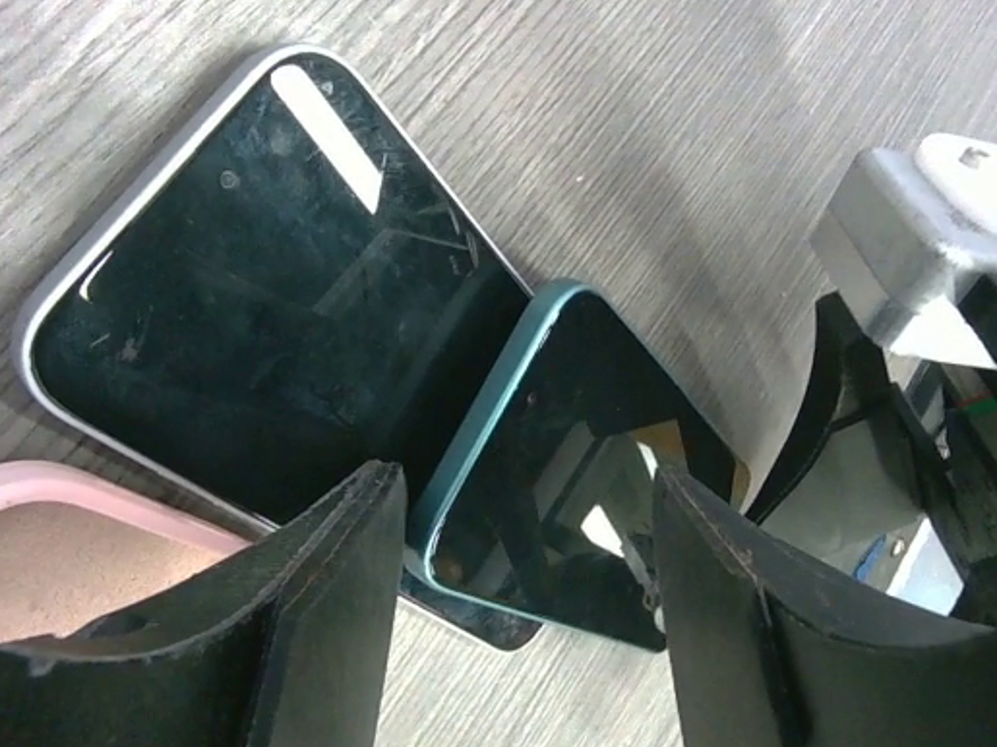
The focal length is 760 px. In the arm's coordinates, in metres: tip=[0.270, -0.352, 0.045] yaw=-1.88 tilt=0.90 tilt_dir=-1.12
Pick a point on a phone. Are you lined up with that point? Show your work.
Phone: at (531, 523)
Where the gripper would land if lowered vertically: (482, 456)
Offset right in the image: about 0.015 m
Offset up in the image: about -0.021 m
Image right, in the arm's axes = (cos(yaw), sin(yaw)) = (cos(-1.88), sin(-1.88)) = (-0.304, -0.953)
Image up, in the arm's axes = (-sin(yaw), cos(yaw)) = (0.953, -0.304)
Move = offset right * image right + offset up * image up = 0.015 * (-0.304, -0.953) + (-0.021) * (0.953, -0.304) = (-0.025, -0.008) m
Target = tip + move = (0.270, -0.352) + (-0.025, -0.008) = (0.245, -0.360) m
Length of the move = sqrt((-0.025)^2 + (-0.008)^2) = 0.026 m
Lined up (within 0.02 m)? 0.026 >= 0.02, so no
